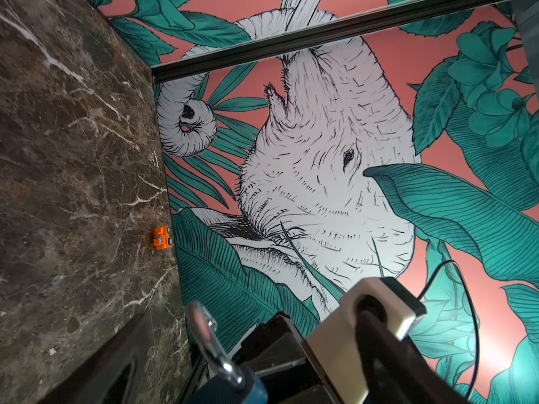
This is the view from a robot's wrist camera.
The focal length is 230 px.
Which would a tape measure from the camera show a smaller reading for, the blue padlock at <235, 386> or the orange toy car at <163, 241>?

the blue padlock

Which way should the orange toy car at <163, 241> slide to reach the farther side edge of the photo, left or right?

right

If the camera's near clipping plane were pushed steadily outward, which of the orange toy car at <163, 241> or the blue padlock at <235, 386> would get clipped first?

the blue padlock

